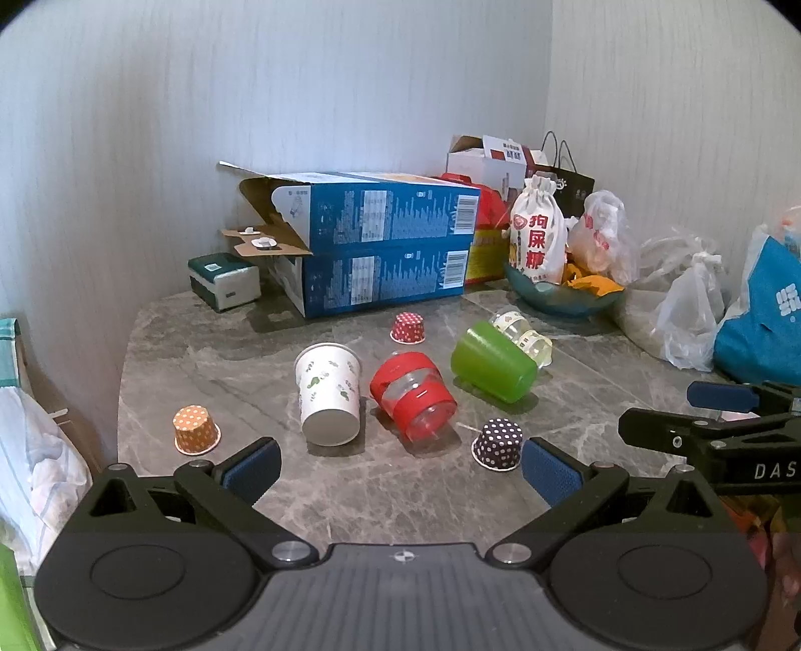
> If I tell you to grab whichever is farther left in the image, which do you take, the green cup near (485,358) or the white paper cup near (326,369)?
the white paper cup
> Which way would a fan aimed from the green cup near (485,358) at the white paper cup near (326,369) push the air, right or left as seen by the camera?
left
